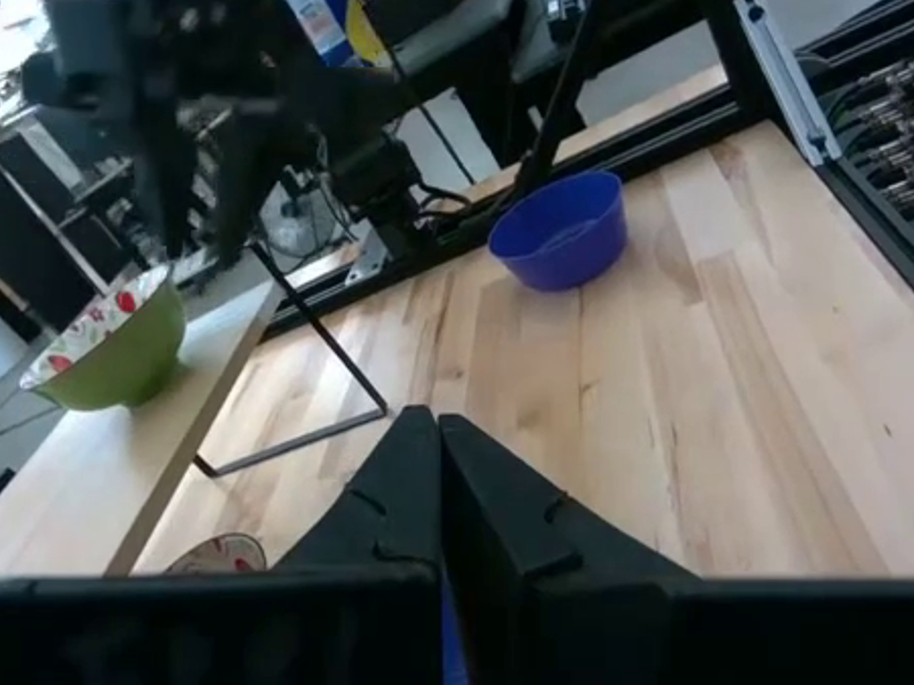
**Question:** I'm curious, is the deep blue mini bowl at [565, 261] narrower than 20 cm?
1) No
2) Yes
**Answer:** 2

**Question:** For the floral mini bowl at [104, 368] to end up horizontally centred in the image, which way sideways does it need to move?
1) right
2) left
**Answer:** 1

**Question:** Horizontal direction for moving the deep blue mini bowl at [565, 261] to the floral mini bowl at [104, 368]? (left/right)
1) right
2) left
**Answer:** 2

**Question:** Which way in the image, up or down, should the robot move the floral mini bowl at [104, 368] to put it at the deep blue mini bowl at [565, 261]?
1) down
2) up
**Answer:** 2

